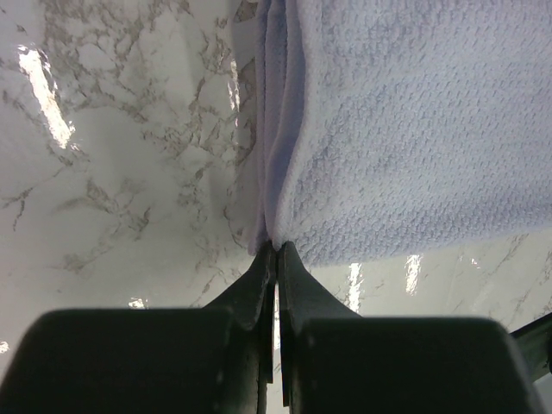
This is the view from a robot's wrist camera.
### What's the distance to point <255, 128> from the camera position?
5.1 inches

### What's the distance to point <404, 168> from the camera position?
6.3 inches

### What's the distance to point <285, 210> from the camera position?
5.6 inches

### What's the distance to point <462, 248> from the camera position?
8.8 inches

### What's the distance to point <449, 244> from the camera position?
7.7 inches

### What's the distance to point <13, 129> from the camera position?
4.0 inches

